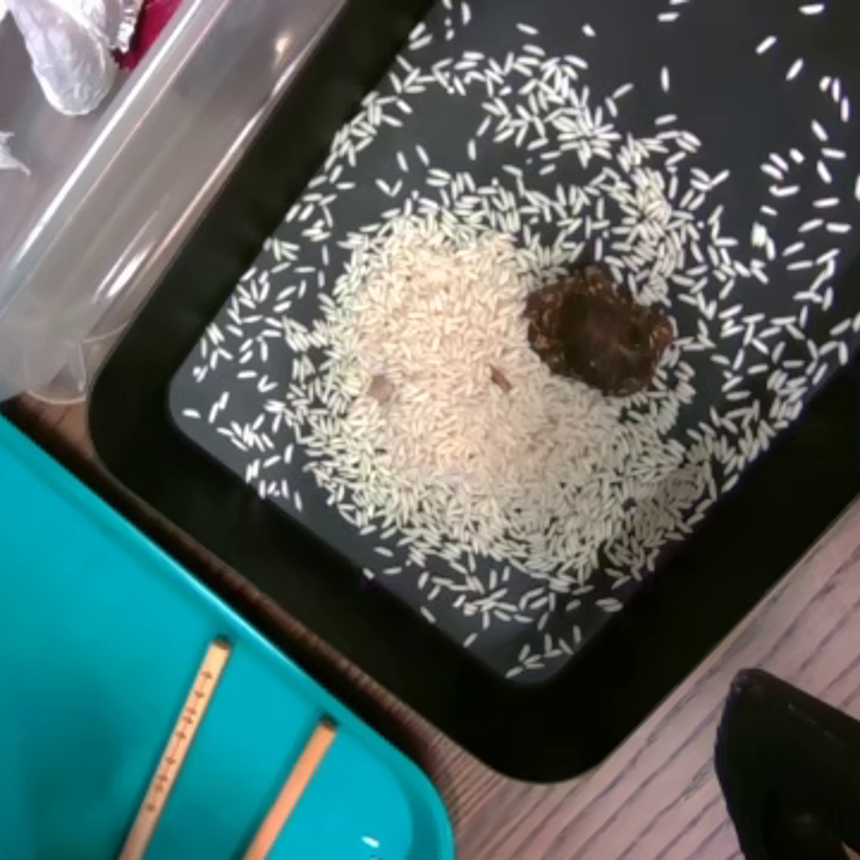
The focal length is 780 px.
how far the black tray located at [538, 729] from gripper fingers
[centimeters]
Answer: 18.9 cm
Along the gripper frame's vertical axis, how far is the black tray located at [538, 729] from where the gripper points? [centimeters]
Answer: down 12.9 cm
